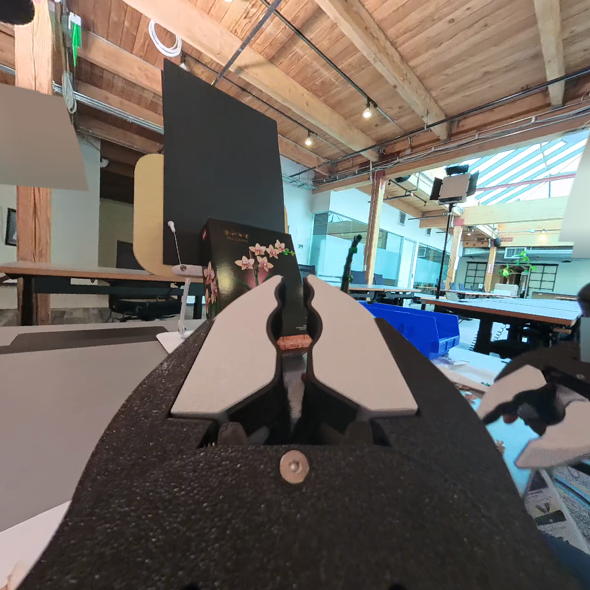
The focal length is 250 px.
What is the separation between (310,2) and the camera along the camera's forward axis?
2.397 meters

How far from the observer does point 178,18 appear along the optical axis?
2.459 metres

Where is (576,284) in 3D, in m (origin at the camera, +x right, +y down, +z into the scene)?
(5.331, -0.207, 4.691)

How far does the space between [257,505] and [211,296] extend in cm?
40.7

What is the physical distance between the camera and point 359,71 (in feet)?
10.266

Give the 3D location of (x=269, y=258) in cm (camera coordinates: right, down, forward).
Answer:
(-5.1, -7.4, 50.2)

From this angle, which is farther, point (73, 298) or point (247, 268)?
point (73, 298)

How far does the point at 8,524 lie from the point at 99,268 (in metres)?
2.035

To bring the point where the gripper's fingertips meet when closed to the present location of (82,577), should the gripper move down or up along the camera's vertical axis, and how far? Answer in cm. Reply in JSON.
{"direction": "down", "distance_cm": 5.2}

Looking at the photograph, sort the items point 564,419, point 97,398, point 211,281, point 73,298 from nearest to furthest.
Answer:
point 564,419 < point 97,398 < point 211,281 < point 73,298

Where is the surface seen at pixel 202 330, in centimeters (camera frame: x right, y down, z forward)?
(-3.4, 1.3, 9.1)

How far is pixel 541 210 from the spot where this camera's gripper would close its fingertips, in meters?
7.140

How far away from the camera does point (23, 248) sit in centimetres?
197.8

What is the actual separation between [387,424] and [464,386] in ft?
1.603

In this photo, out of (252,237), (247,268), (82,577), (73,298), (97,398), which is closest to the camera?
(82,577)

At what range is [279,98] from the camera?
3.332 metres

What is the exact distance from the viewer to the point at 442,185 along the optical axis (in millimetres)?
2134

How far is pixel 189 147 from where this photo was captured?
1.681ft

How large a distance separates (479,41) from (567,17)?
2.195ft

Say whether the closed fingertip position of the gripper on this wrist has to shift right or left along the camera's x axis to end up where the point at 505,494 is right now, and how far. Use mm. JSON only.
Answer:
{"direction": "right", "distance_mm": 41}

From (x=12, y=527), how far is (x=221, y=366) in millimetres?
204

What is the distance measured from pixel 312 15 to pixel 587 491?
4.157 metres

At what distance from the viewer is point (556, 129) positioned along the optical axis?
308.7 centimetres

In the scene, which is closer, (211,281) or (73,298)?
(211,281)

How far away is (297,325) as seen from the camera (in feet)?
1.571

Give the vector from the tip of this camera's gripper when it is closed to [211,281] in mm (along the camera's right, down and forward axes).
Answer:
(-146, -14, 289)

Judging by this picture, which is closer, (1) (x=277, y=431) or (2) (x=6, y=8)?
(1) (x=277, y=431)
